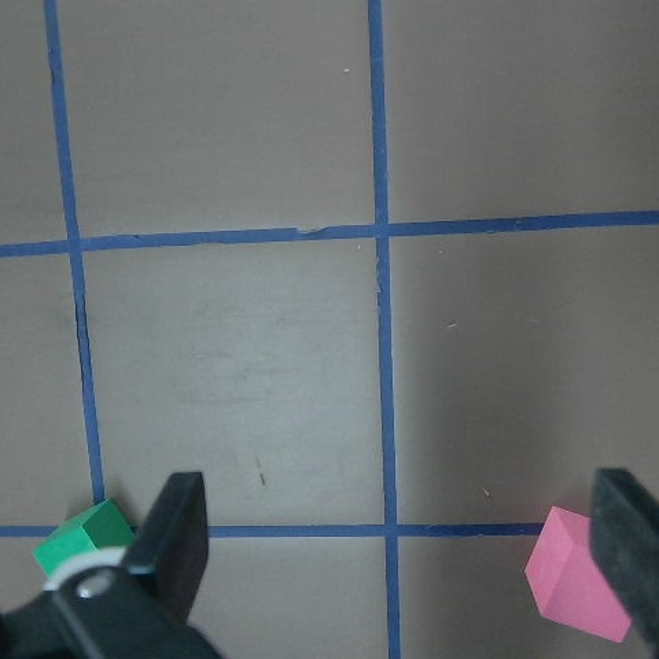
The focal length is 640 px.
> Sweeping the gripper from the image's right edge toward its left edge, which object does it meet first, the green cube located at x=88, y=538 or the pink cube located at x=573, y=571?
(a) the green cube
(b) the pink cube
b
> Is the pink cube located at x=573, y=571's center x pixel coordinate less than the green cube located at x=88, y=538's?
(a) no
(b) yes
a
